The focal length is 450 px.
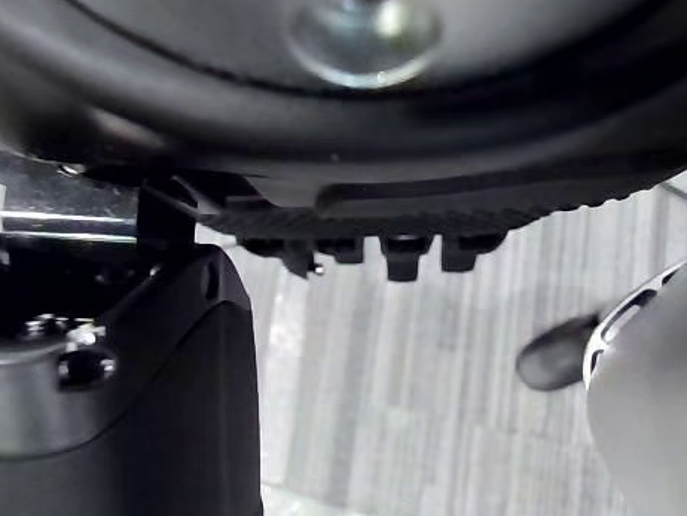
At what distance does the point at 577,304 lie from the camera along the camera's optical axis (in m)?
0.556

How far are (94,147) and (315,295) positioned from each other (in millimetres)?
602

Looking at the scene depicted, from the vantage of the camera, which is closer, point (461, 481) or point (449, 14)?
point (449, 14)

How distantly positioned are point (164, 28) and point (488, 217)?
0.046 meters

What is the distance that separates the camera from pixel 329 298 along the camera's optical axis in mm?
642

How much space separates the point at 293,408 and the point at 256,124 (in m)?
0.622

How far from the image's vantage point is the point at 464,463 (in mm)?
559

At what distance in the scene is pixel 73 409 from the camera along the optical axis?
41mm

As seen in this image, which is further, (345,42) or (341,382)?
(341,382)

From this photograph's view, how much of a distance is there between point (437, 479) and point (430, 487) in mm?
14

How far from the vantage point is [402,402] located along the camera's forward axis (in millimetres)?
595

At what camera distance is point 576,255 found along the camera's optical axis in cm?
57.0

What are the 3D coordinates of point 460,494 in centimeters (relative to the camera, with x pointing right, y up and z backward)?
(14.8, -30.0, -55.1)

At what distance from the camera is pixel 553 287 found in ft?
1.865

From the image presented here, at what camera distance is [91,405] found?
4.2cm

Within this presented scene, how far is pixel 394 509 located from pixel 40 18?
0.636 meters

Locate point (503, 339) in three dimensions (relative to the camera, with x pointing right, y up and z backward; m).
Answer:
(0.207, -0.107, -0.581)

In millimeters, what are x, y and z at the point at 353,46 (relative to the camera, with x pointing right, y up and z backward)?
(1, 18, -40)

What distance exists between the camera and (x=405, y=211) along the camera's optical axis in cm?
6.1

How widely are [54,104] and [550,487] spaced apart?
24.91 inches

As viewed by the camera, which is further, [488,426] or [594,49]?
[488,426]
